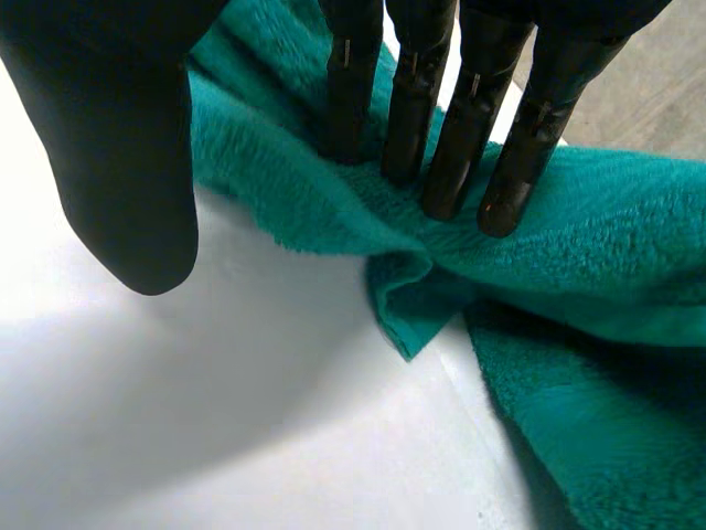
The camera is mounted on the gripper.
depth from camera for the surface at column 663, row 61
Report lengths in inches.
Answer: 22.2
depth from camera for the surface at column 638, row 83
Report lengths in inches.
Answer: 23.0
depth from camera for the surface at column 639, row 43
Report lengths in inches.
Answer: 22.9
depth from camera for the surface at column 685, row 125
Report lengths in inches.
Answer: 21.6
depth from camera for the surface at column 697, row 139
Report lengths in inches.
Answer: 21.3
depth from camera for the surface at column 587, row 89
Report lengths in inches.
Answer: 24.8
